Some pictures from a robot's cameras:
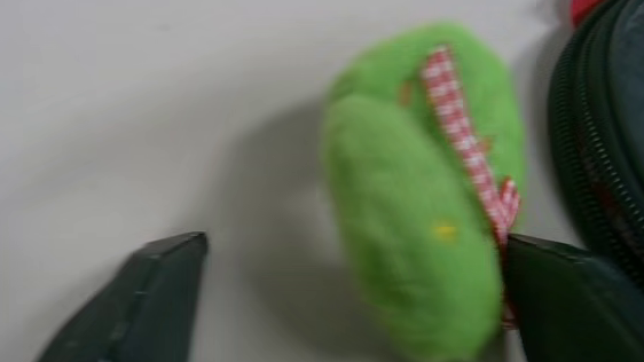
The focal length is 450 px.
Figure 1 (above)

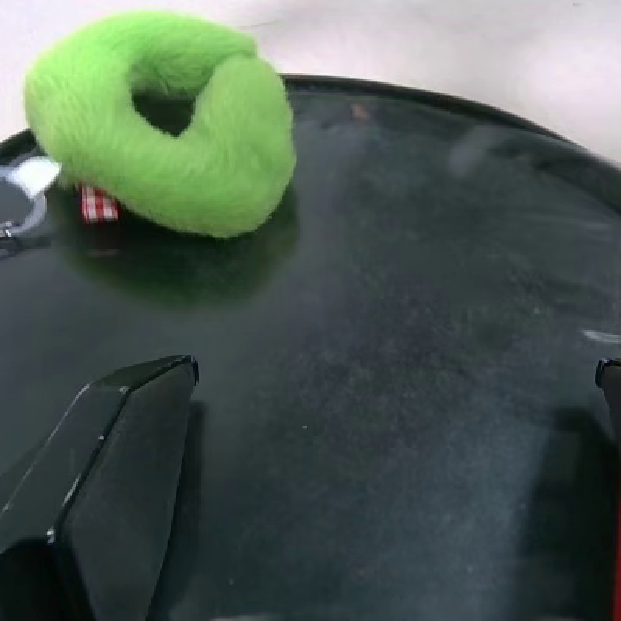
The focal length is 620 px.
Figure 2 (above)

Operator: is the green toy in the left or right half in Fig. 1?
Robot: Right
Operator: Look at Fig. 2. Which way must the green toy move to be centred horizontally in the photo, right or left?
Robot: Right
